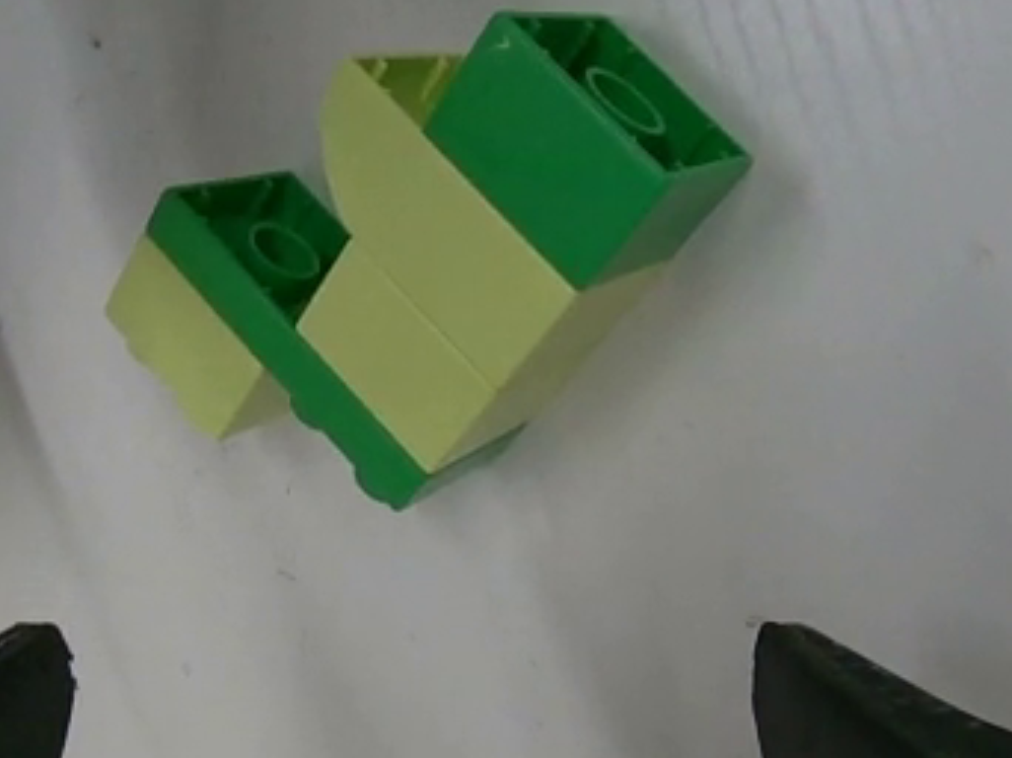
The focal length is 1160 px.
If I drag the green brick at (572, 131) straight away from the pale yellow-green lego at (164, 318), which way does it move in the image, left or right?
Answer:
Right
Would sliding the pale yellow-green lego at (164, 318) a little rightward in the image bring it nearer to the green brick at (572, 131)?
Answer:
Yes
